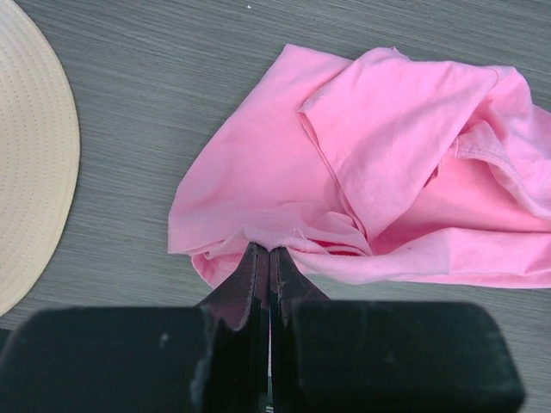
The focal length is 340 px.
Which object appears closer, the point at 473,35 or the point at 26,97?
the point at 26,97

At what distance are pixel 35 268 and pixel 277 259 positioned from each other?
0.857ft

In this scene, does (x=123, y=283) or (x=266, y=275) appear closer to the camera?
(x=266, y=275)

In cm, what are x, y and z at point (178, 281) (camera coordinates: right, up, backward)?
(-8.5, -6.4, -29.5)

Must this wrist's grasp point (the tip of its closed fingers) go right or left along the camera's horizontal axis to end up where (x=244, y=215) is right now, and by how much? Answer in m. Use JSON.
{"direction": "left", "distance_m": 0.023}

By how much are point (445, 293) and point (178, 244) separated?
0.248m

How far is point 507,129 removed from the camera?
0.268 m

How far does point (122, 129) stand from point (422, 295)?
0.306 metres

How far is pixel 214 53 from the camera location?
28.6 cm

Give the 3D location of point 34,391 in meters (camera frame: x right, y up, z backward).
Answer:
(-0.021, -0.016, -0.029)

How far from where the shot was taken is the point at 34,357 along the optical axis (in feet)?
0.101

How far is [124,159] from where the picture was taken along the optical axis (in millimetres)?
284

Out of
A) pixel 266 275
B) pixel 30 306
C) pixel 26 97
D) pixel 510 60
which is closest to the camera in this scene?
pixel 266 275

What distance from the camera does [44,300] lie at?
28.6 centimetres

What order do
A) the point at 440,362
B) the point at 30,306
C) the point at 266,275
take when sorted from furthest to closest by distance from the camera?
the point at 30,306 > the point at 266,275 > the point at 440,362

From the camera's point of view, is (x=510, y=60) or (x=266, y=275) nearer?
(x=266, y=275)

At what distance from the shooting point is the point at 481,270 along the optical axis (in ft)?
0.932

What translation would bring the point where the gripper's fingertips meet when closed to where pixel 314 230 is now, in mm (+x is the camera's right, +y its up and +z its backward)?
(34, 1, -121)

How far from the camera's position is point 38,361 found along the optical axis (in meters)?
0.031

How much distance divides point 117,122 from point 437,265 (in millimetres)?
289

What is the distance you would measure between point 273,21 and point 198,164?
139 mm

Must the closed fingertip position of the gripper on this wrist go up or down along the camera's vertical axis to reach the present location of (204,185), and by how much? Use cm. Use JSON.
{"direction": "up", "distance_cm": 3.7}

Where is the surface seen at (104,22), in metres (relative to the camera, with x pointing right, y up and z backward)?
(-0.142, 0.154, -0.277)

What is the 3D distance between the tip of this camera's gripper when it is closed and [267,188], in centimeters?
14.4

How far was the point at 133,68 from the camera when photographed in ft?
0.921

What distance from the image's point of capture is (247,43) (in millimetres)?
287

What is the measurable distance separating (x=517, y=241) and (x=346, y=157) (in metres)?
0.166
